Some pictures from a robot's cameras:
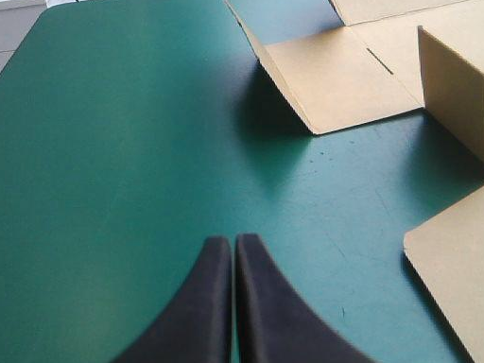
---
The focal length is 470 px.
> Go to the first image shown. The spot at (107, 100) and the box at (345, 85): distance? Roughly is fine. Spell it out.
twenty-five centimetres
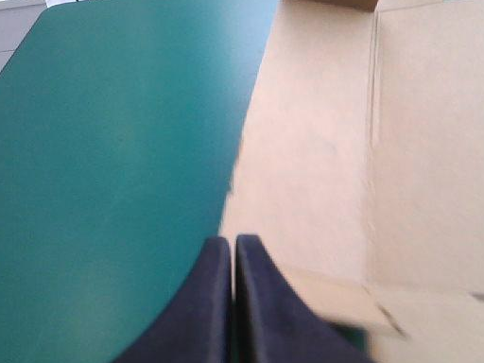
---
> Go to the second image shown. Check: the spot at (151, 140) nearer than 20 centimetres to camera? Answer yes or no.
no
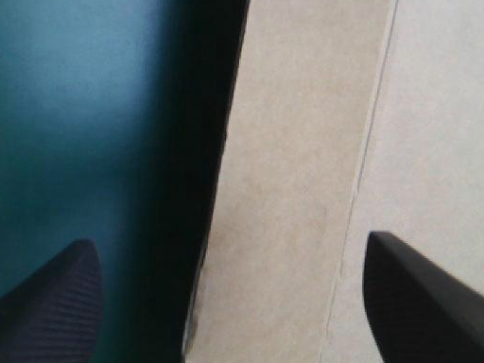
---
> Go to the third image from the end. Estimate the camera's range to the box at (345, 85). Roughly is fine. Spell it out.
forty-seven centimetres
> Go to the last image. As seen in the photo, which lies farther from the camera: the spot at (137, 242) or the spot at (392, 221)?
the spot at (392, 221)
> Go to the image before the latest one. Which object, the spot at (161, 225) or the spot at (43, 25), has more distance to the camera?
the spot at (43, 25)
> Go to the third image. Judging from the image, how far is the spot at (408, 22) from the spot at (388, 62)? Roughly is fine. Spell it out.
two centimetres
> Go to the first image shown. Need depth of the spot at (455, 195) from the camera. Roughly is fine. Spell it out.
thirty-five centimetres
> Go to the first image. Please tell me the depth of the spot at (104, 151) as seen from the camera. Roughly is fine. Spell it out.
forty-three centimetres
